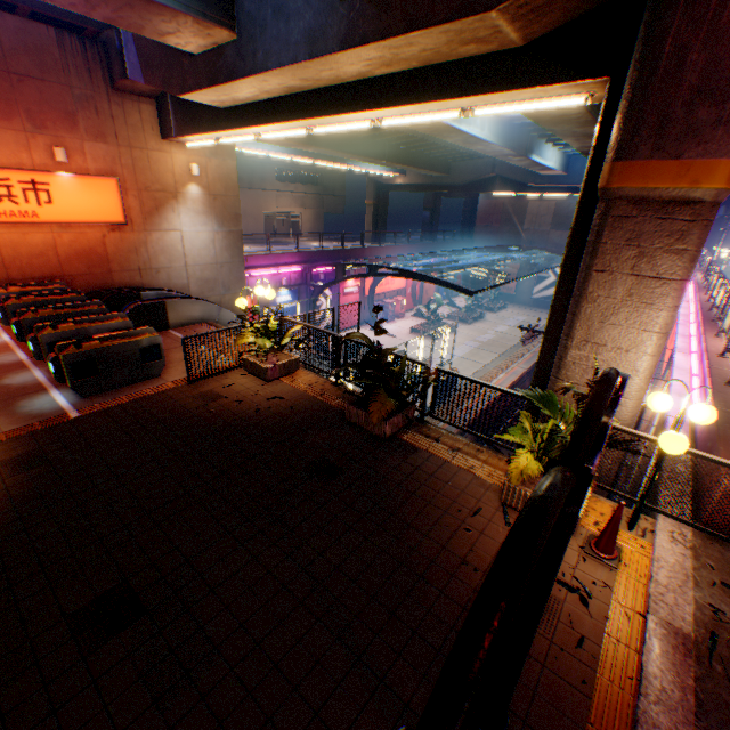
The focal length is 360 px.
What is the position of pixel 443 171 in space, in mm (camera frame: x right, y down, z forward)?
(7873, -19483, 36781)

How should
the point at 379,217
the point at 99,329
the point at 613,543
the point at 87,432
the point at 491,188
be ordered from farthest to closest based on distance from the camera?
1. the point at 379,217
2. the point at 491,188
3. the point at 99,329
4. the point at 87,432
5. the point at 613,543

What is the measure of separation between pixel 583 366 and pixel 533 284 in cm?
4273

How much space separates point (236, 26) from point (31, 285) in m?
10.5

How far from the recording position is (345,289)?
3136 centimetres

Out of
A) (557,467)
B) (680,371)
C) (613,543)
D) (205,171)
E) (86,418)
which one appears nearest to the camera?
(557,467)

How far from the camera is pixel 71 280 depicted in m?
13.5

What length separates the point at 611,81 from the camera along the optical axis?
5.70 meters

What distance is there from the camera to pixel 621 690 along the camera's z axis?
11.5 feet

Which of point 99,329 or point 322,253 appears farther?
point 322,253

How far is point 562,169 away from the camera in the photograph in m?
30.4

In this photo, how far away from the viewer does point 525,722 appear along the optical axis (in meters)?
3.26

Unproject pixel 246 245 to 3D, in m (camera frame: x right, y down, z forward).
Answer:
(-13.24, -13.37, 40.94)

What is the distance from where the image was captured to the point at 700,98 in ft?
14.9

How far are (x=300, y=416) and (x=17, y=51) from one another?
14.2m

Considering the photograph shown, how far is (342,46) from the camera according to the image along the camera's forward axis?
269 inches

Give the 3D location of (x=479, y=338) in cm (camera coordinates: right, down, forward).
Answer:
(1043, -244, 3322)

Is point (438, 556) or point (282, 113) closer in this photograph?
point (438, 556)

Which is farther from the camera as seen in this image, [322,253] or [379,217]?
[379,217]

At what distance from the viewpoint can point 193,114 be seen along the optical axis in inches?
500

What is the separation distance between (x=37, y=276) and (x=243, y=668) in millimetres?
15050

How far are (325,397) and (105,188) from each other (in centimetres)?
1217

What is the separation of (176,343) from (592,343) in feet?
35.9
